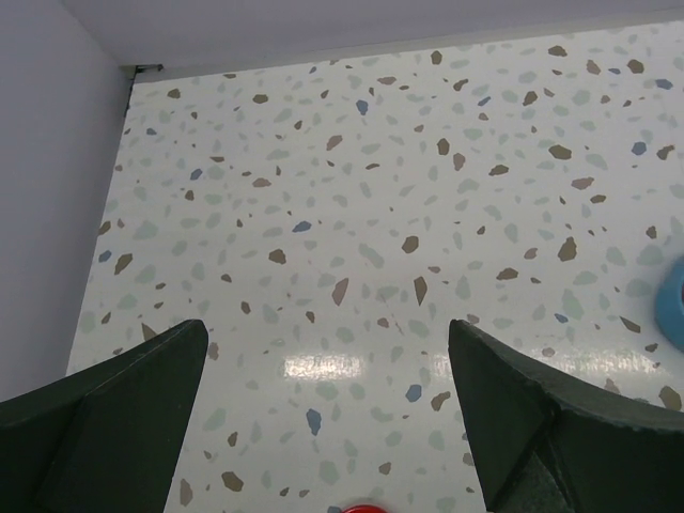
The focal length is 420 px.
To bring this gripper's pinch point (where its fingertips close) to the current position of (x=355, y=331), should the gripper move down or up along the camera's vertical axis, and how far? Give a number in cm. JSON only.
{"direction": "down", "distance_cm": 4.1}

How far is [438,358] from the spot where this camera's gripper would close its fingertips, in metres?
0.235

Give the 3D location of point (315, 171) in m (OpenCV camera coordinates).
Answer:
(-0.035, -0.094, 0.443)

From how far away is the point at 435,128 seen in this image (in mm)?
438

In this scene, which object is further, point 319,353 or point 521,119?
point 521,119

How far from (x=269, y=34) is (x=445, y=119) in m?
0.242

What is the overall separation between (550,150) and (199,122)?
390mm

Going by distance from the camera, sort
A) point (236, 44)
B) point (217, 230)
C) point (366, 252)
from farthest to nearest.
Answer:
1. point (236, 44)
2. point (217, 230)
3. point (366, 252)

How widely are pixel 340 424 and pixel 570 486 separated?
1.000 ft

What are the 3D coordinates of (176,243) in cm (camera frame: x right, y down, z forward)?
(-18.2, -1.8, 44.0)

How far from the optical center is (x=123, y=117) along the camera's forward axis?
0.543 m

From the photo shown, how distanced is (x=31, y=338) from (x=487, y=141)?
1.623ft

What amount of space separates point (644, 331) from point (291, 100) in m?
0.419

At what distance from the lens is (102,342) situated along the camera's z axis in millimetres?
414

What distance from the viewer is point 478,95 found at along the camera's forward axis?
1.454 feet

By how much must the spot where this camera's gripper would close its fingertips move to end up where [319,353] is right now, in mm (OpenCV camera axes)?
(-19, 60, 228)

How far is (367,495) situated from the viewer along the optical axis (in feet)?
1.087

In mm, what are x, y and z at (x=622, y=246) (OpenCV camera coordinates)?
(243, -12, 366)

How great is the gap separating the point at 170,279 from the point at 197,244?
0.147ft

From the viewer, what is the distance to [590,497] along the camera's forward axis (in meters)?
0.064

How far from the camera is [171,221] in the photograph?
450 mm

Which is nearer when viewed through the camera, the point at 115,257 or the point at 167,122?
the point at 115,257

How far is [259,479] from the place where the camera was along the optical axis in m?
0.348

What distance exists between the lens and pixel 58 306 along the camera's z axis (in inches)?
16.98

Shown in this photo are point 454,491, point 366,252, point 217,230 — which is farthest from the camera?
point 217,230

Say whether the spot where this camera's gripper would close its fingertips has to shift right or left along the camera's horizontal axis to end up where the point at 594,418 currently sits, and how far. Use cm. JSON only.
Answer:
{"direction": "right", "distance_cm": 4.6}

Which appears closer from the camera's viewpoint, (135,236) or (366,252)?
(366,252)
